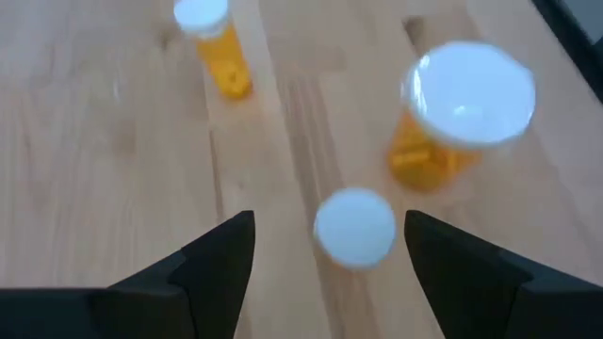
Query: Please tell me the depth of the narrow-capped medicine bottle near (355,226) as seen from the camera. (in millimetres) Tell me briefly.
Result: The distance between the lens and the narrow-capped medicine bottle near (355,226) is 101mm.
